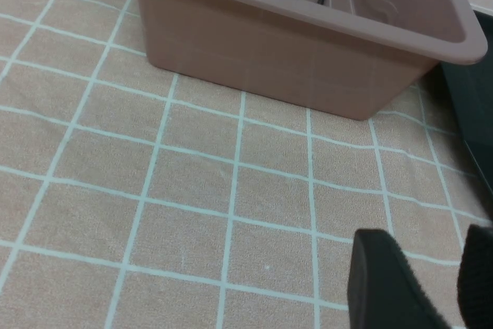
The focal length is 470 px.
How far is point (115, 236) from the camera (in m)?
0.22
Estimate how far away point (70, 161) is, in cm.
24.3
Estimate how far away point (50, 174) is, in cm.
23.5
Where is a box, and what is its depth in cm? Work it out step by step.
Pixel: (273, 61)
Edges: (144, 35), (484, 35)
Size in the image = 484 - 144 = 340 px
True size ~ 19.8 cm
Depth = focal length * true size / size in the image = 470 * 19.8 / 340 = 27.4 cm
